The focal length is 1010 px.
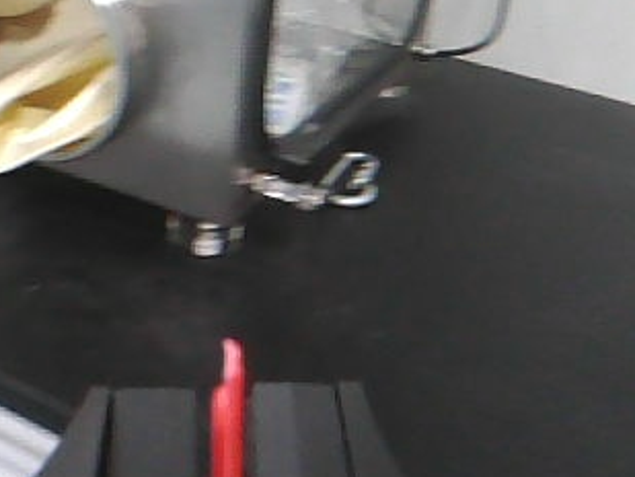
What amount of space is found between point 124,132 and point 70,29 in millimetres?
88

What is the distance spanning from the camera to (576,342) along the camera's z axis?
679 millimetres

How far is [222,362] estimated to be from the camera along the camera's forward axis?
0.604m

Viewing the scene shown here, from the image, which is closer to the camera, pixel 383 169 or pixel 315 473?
pixel 315 473

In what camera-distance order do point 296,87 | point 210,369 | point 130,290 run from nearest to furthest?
point 210,369, point 130,290, point 296,87

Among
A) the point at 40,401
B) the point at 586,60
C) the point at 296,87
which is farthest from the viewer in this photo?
the point at 586,60

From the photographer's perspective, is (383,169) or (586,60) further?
(586,60)

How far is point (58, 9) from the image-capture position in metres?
0.710

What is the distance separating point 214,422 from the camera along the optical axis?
0.107 metres

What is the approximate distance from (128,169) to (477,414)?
278 millimetres

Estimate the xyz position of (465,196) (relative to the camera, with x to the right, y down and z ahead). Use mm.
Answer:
(120, -35, 843)

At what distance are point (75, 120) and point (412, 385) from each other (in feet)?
0.874

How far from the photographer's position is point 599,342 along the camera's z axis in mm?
683

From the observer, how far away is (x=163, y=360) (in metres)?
0.597

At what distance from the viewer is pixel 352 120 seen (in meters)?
0.851

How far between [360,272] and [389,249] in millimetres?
45

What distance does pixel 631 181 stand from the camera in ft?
2.990

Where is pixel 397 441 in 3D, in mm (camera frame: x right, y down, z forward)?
(43, 110, 565)

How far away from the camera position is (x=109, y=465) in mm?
100

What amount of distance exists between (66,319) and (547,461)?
29.0 centimetres

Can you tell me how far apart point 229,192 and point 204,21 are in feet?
0.376

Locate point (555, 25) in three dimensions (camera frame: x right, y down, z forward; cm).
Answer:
(24.8, -22.4, 108.5)

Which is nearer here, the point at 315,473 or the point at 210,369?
the point at 315,473
